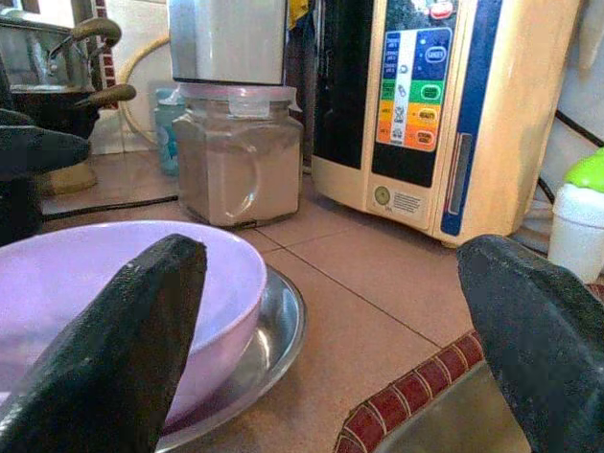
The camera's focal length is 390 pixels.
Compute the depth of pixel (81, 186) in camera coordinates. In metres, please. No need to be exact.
Close to 0.52 metres.
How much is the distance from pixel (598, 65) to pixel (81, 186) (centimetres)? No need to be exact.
Looks like 61 centimetres.
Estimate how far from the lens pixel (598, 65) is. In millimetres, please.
360 millimetres or so.
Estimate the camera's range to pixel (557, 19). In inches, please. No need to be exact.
12 inches.
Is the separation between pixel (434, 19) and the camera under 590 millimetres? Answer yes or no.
yes
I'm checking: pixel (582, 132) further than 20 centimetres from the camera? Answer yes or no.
yes
